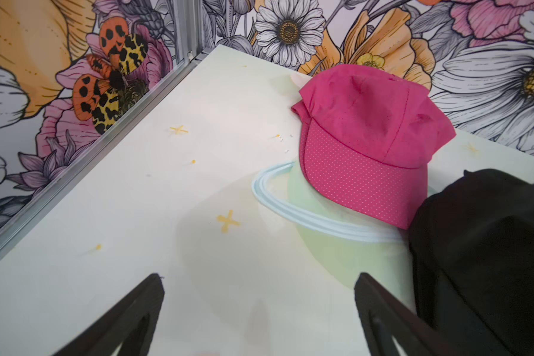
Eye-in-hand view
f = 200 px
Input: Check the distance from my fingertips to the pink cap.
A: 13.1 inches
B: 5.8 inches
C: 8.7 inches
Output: C
